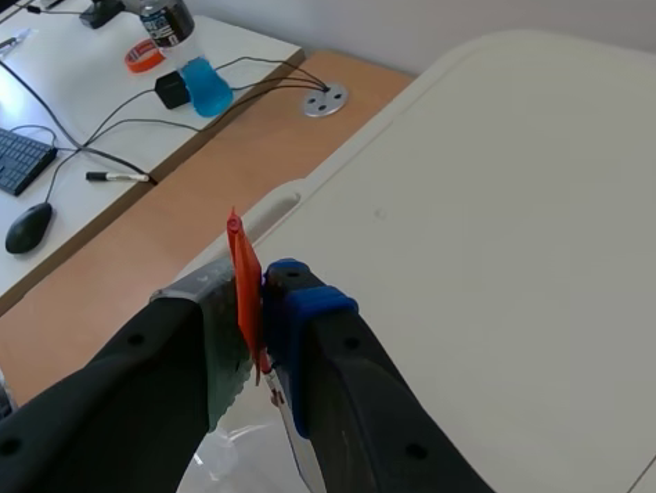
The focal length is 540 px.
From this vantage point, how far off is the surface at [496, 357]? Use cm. 28.1 centimetres
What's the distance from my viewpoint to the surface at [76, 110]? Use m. 1.071 metres
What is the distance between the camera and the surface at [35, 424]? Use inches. 2.6 inches
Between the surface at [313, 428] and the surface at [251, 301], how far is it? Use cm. 3.0 centimetres
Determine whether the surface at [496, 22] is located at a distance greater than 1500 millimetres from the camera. no
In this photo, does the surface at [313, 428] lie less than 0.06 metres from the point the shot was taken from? no
